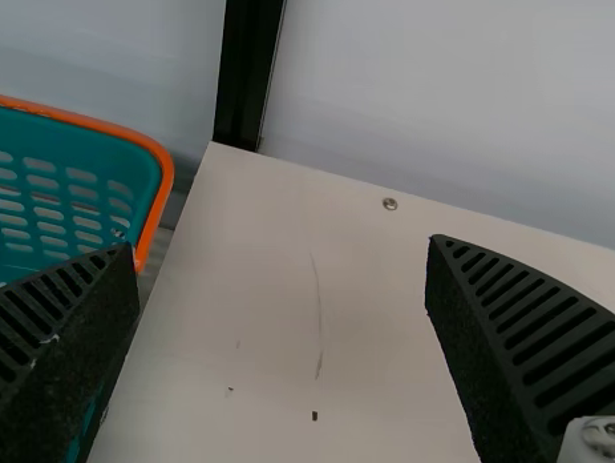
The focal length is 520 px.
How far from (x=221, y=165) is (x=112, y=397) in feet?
0.707

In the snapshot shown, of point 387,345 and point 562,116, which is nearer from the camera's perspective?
point 387,345

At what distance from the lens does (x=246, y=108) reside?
0.452m

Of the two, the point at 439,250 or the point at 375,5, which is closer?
the point at 439,250

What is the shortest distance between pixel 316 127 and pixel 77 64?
0.231 metres

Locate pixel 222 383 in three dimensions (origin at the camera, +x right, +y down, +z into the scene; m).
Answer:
(-0.056, 0.100, 0.337)

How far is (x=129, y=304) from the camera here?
12.8 cm

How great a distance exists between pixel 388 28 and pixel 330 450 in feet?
1.059

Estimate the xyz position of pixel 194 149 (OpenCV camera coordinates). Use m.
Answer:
(-0.117, -0.085, 0.547)

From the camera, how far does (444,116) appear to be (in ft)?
1.558

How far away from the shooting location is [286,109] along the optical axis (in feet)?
1.614

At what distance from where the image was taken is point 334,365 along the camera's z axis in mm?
362

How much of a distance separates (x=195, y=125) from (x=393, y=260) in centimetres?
24.3

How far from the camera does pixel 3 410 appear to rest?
0.078 m

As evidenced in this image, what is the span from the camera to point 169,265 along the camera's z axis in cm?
38.3

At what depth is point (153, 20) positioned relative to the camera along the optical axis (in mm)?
450

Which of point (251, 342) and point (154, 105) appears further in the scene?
point (154, 105)

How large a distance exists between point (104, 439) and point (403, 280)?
24.5cm

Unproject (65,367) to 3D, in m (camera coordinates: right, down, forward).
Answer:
(-0.046, 0.026, 0.097)

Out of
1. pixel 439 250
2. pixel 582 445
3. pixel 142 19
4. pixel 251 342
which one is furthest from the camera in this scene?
pixel 142 19

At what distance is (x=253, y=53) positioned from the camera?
41.1 cm

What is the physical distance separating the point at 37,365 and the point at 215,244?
0.317 meters

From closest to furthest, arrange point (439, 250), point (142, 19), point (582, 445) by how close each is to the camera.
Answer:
point (582, 445) → point (439, 250) → point (142, 19)
